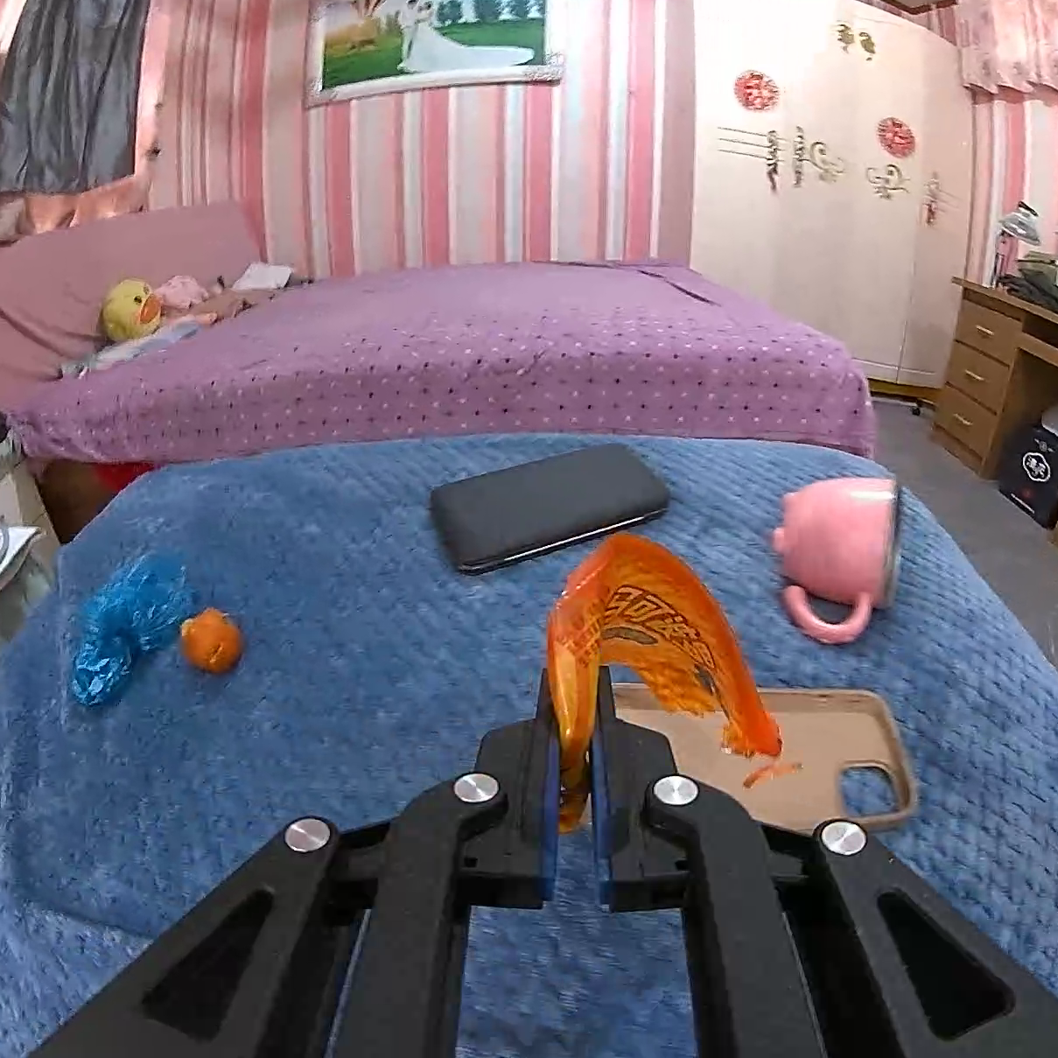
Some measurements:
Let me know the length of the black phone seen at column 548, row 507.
About 161 mm, I think.

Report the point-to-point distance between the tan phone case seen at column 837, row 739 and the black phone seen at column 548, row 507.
approx 226 mm

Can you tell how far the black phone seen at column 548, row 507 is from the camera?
The black phone seen at column 548, row 507 sits about 354 mm away.

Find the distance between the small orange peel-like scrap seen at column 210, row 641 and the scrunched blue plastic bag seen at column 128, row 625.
Approximately 58 mm.

